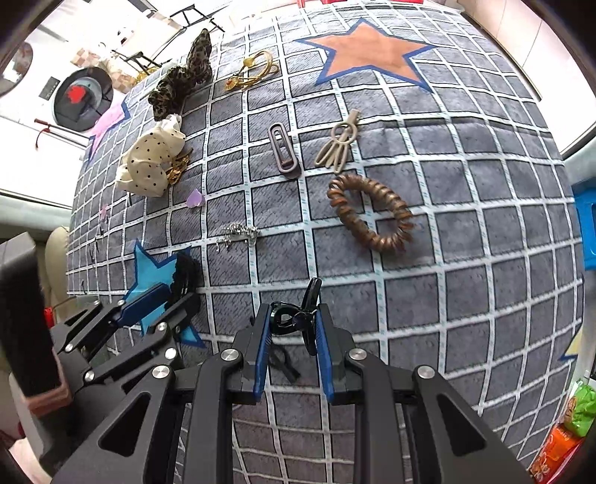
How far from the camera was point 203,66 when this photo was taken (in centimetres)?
17.5

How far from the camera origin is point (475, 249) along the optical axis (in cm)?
12.1

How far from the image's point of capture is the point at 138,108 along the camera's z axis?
0.853 ft

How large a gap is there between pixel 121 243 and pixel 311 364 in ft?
0.811

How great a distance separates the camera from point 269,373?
0.509ft

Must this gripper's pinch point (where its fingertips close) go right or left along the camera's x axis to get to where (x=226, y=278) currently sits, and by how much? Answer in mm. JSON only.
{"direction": "left", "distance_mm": 51}

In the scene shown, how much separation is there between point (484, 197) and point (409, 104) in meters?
0.095

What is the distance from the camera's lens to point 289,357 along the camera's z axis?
152mm

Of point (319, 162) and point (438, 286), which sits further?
point (319, 162)

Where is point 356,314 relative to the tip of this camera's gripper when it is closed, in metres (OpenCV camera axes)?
(0.041, 0.003, 0.013)

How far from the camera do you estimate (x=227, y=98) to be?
19.3cm

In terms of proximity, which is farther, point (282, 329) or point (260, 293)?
point (260, 293)

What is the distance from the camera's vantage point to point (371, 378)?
2.43 inches

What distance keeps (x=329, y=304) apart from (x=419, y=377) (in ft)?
0.298

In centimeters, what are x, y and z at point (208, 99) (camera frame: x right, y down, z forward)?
(-9.3, -17.2, 20.2)

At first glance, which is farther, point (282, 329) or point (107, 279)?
point (107, 279)

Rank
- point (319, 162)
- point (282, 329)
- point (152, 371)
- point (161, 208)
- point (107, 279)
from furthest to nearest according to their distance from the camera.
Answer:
point (107, 279)
point (161, 208)
point (319, 162)
point (282, 329)
point (152, 371)

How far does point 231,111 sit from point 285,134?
0.074 metres

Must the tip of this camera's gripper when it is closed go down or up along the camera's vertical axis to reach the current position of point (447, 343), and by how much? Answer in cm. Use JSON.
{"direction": "down", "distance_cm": 2.5}

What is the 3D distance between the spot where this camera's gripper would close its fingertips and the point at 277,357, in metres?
0.047

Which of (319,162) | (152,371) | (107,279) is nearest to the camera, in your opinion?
(152,371)

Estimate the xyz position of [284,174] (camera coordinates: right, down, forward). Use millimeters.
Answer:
(-5, -60, 165)

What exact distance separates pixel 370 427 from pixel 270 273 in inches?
5.03

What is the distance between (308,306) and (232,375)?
59 millimetres

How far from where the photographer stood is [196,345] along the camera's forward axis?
6.90 inches

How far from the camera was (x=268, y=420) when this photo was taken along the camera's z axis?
0.497 ft

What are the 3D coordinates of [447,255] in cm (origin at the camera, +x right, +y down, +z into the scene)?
(10.4, 0.1, 12.8)
